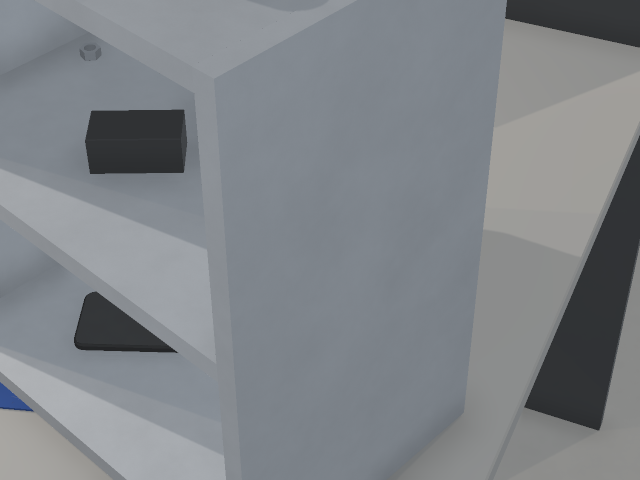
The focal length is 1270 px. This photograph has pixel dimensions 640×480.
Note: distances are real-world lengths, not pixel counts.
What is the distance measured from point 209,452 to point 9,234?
29.2 cm

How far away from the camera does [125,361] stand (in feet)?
3.781

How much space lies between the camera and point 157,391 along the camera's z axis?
112.5 cm

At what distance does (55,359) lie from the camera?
3.788 ft

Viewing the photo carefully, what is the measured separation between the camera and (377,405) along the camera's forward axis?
39.14 inches

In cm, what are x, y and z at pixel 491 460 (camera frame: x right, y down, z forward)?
(14.7, 18.8, 108.9)

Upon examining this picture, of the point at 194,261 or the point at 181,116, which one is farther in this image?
the point at 181,116

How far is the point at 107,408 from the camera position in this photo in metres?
1.110

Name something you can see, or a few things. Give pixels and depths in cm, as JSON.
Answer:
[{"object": "box", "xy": [136, 141], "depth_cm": 96.6}]

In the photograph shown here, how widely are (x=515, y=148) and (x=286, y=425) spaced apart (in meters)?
0.623

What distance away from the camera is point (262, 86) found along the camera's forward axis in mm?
705

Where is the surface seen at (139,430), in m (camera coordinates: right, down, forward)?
(-0.154, 0.163, 1.091)

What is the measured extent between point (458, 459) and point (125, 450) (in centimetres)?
28.3

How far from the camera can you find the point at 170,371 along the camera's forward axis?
3.749 feet

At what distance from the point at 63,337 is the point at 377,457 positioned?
1.073 feet

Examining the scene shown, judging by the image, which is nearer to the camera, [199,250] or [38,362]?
[199,250]

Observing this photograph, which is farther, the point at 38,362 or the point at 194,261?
the point at 38,362

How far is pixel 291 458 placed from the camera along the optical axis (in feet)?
3.051
